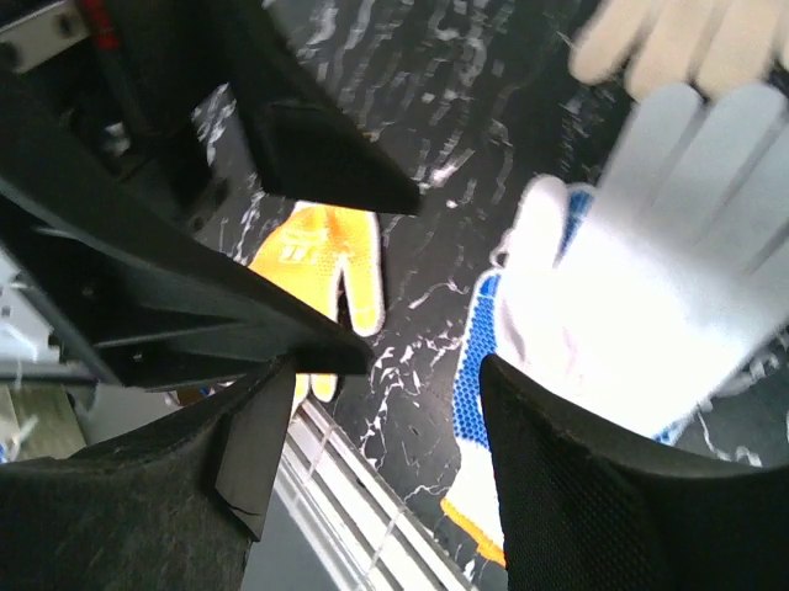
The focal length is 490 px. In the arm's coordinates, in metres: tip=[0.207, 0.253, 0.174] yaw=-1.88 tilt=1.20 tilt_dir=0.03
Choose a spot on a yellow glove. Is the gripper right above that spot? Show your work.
Yellow glove: pixel (327, 243)
Spot straight below the gripper: (387, 364)
Error right in the image ~ -0.189 m
Error up in the image ~ 0.117 m
Image right, in the arm's axes = (cos(yaw), sin(yaw)) = (cos(-1.88), sin(-1.88)) = (-0.304, -0.953)
Image up, in the arm's axes = (-sin(yaw), cos(yaw)) = (0.953, -0.304)
Move = error right * image right + error up * image up = -0.189 * (-0.304, -0.953) + 0.117 * (0.953, -0.304) = (0.169, 0.145) m
Target = tip + move = (0.207, 0.253) + (0.169, 0.145) = (0.376, 0.398) m
Distance to move = sqrt(0.169**2 + 0.145**2) = 0.223 m
Lined up (within 0.02 m)? 0.223 >= 0.02, so no
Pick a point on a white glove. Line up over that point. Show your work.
White glove: pixel (721, 46)
Spot straight below the gripper: (387, 364)
Error right in the image ~ 0.088 m
Error up in the image ~ 0.159 m
Image right, in the arm's axes = (cos(yaw), sin(yaw)) = (cos(-1.88), sin(-1.88)) = (-0.304, -0.953)
Image up, in the arm's axes = (-sin(yaw), cos(yaw)) = (0.953, -0.304)
Move = error right * image right + error up * image up = 0.088 * (-0.304, -0.953) + 0.159 * (0.953, -0.304) = (0.125, -0.132) m
Target = tip + move = (0.207, 0.253) + (0.125, -0.132) = (0.332, 0.121) m
Distance to move = sqrt(0.125**2 + (-0.132)**2) = 0.182 m
Lined up already (within 0.02 m)? 0.182 >= 0.02, so no
